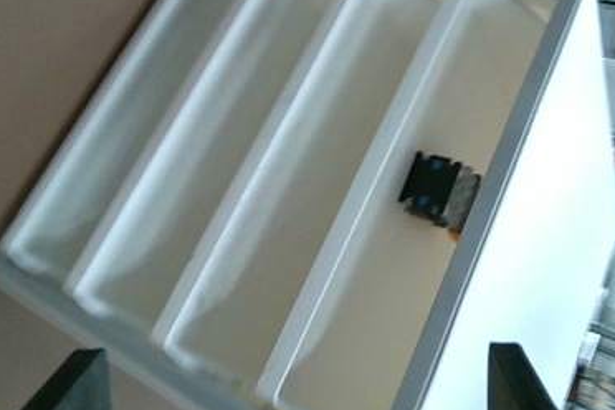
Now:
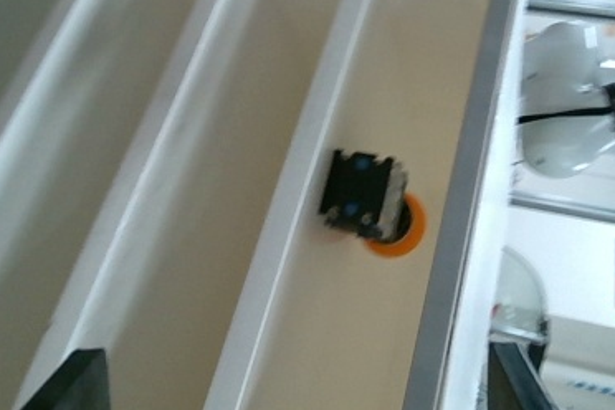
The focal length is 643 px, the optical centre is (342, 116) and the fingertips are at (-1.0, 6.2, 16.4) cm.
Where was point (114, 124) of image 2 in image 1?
[256, 118]
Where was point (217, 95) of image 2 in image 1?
[331, 100]
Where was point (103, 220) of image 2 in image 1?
[233, 190]
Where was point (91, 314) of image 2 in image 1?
[220, 255]
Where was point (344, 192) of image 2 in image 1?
[420, 186]
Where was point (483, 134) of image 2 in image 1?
[511, 157]
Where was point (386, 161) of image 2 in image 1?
[455, 164]
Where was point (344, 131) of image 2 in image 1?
[425, 137]
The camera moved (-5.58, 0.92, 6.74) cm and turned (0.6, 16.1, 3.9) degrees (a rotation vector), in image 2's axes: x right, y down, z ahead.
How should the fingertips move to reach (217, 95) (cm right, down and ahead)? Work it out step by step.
Same point in image 1: (331, 100)
Lens distortion: small
Corrected for the turn = (331, 100) rotated by (-0.6, -16.1, -3.9) degrees = (144, 113)
Parallax in x = 144 - 217 = -73 px
Pixels from centre = 144 - 342 = -198 px
Depth = (focal length · move right - pixels from centre · move ahead) / parallax = (643 · (-5.58) - (-198) · 6.74) / (-73) = (-3587.94 - (-1334.52)) / (-73) = -2253.42 / (-73) = 30.9 cm
Right of the camera = (x - centre x) · depth / focal length = (217 - 342) · 30.9 / 643 = -6.0 cm
Down from the camera = (y - centre y) · depth / focal length = (95 - 116) · 30.9 / 643 = -1.0 cm
Offset = (right, down, depth) - fingertips = (-6.0, -1.0, 30.9) - (-1.0, 6.2, 16.4) = (-5.0, -7.2, 14.5) cm
Would closing now pinch that exact spot? no
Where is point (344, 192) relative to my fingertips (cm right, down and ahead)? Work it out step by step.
Same point in image 1: (420, 186)
Lens distortion: small
Corrected for the turn = (420, 186) rotated by (-0.6, -16.1, -3.9) degrees = (243, 194)
Parallax in x = 243 - 344 = -101 px
Pixels from centre = 243 - 342 = -99 px
Depth = (focal length · move right - pixels from centre · move ahead) / parallax = (643 · (-5.58) - (-99) · 6.74) / (-101) = (-3587.94 - (-667.26)) / (-101) = -2920.68 / (-101) = 28.9 cm
Right of the camera = (x - centre x) · depth / focal length = (344 - 342) · 28.9 / 643 = 0.1 cm
Down from the camera = (y - centre y) · depth / focal length = (192 - 116) · 28.9 / 643 = 3.4 cm
Offset = (right, down, depth) - fingertips = (0.1, 3.4, 28.9) - (-1.0, 6.2, 16.4) = (1.1, -2.8, 12.5) cm
Would closing now pinch that exact spot? no
